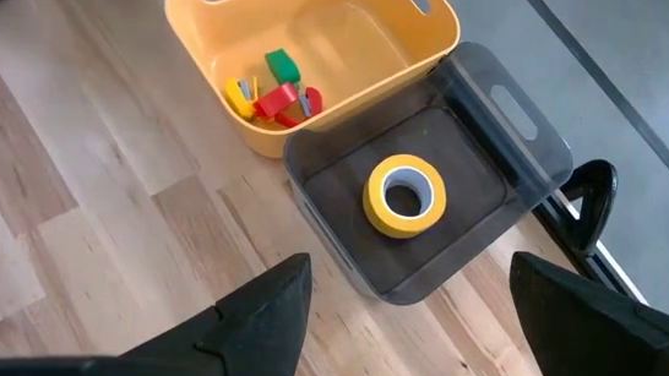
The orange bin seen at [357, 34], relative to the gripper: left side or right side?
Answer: left
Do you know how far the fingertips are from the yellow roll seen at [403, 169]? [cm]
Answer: 19.8
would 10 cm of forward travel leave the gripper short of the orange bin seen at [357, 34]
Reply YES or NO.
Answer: YES.
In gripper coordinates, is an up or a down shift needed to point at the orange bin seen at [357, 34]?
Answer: up
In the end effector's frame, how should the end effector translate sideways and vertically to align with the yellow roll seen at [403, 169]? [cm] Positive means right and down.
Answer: (0.7, 3.0)
